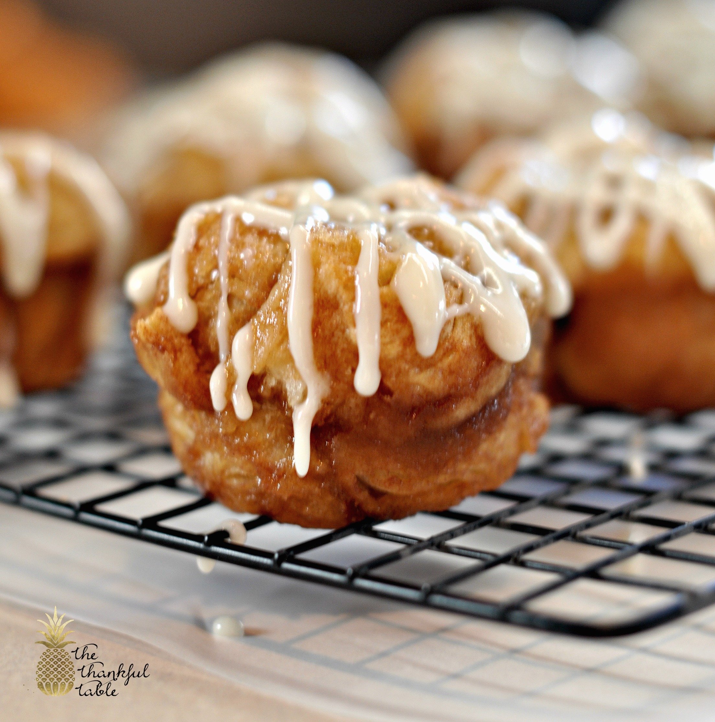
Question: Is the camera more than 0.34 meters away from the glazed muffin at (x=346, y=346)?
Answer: Nope.

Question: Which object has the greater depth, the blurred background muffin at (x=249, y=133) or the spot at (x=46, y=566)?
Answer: The blurred background muffin at (x=249, y=133).

